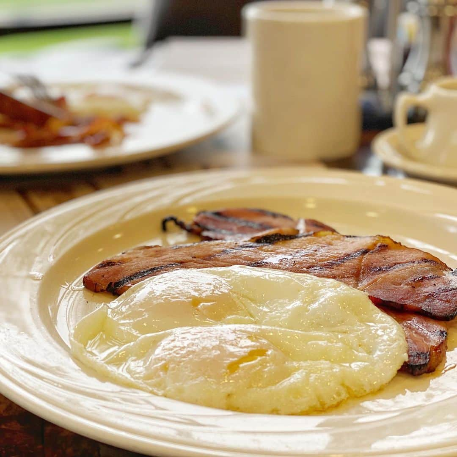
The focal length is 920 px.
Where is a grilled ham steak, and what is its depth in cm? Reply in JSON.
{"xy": [319, 259], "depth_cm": 44.1}
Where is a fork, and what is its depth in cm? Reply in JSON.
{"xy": [34, 86], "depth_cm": 75.1}
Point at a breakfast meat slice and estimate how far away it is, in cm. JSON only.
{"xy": [244, 224], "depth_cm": 50.2}
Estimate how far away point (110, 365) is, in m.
0.379
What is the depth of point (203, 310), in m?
0.401
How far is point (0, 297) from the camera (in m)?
0.414
